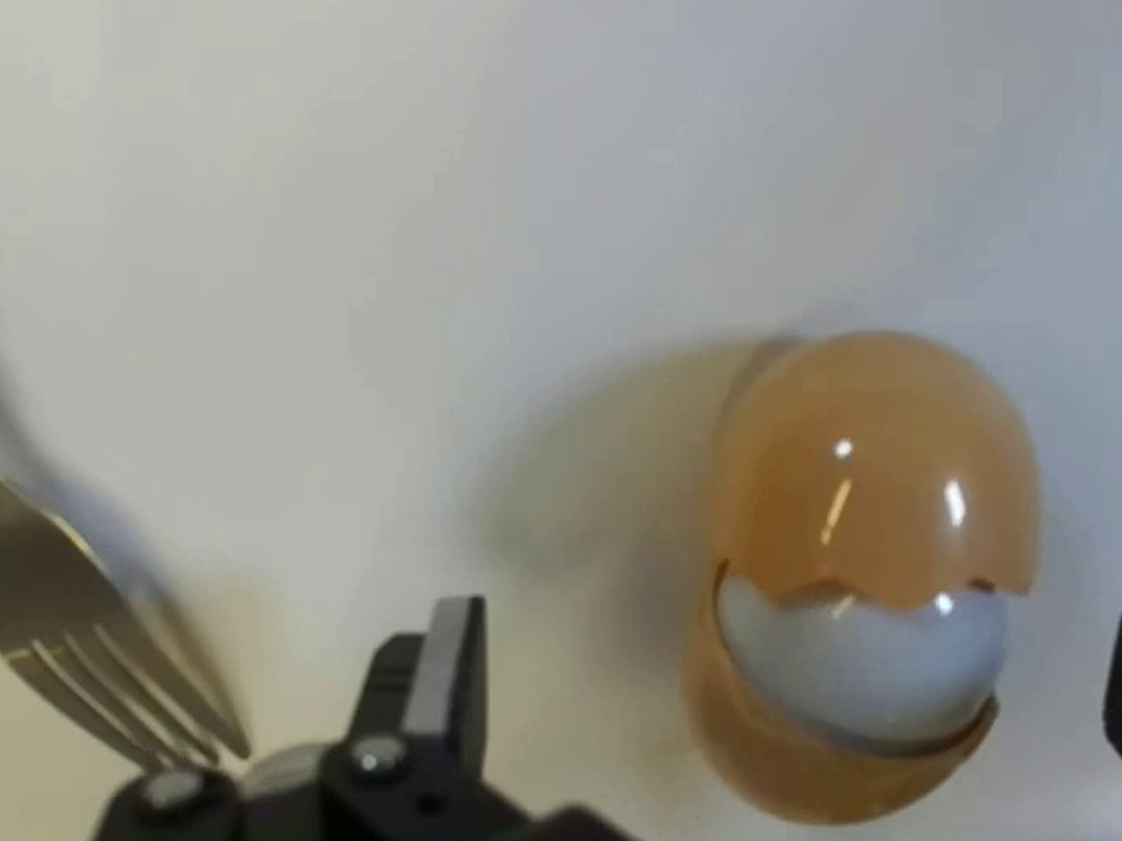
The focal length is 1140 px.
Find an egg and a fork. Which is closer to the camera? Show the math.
Egg: at (884, 456), depth ≈ 14.1 cm
Fork: at (47, 589), depth ≈ 18.4 cm
Depths: 14.1 < 18.4
Closer to the camera: egg
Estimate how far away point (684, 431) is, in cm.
17.3
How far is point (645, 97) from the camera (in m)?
0.15
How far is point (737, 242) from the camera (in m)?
0.16
